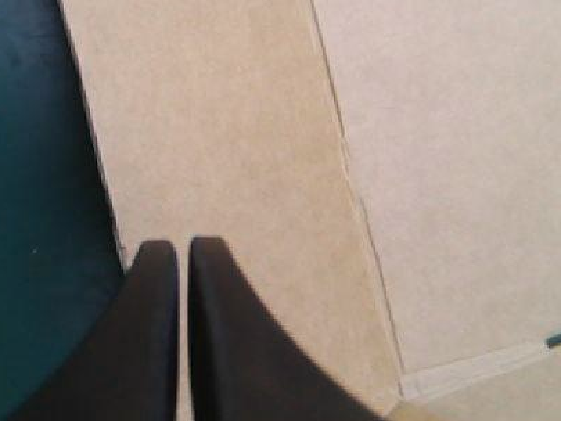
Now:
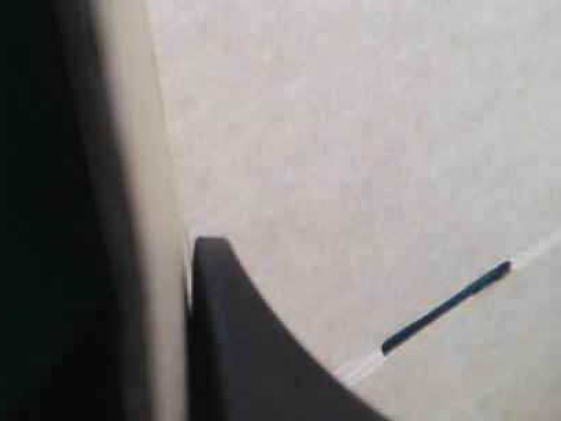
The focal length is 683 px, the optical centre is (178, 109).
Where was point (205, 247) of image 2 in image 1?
on the gripper
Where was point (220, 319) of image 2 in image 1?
on the gripper
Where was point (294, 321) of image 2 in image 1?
[403, 289]
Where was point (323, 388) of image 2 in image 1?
on the gripper
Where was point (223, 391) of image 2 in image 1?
on the gripper
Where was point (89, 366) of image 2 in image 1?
on the gripper
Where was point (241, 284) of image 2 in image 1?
on the gripper
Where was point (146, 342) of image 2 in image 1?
on the gripper
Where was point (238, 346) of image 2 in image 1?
on the gripper
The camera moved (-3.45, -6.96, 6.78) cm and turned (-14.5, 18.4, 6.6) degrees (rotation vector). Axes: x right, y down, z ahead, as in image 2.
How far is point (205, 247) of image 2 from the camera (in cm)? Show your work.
In image 1: it moves with the camera, so can't triangulate
Estimated depth ≈ 11.1 cm
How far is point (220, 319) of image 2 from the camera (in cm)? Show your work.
In image 1: it moves with the camera, so can't triangulate
Estimated depth ≈ 8.8 cm
